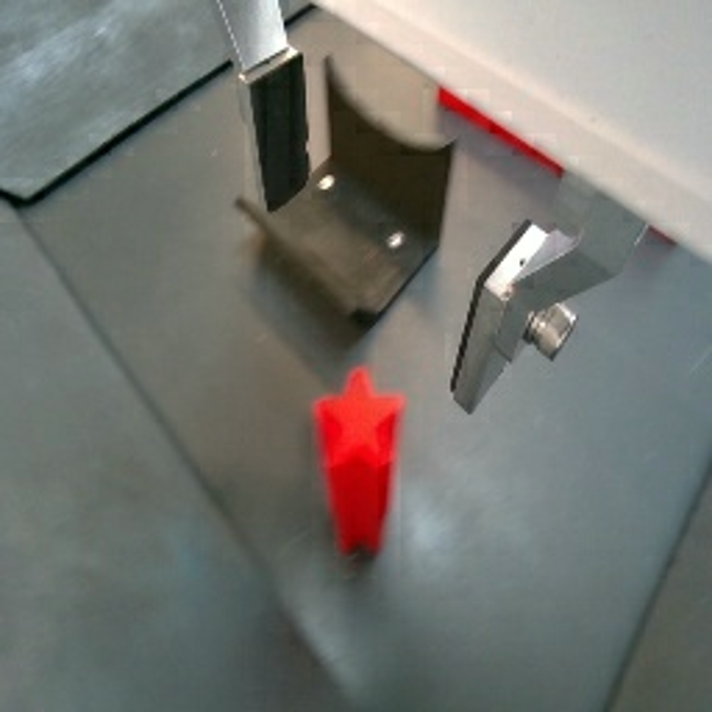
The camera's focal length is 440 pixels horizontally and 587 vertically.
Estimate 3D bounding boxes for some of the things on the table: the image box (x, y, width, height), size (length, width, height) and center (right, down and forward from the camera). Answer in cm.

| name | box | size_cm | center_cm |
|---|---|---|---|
| red plastic part | [314, 367, 92, 186] | [3.5, 3.3, 10.1] | [0.3, 4.6, 21.8] |
| black curved metal bracket | [239, 61, 214, 262] | [11.7, 10.7, 5.8] | [-1.0, -8.2, 32.6] |

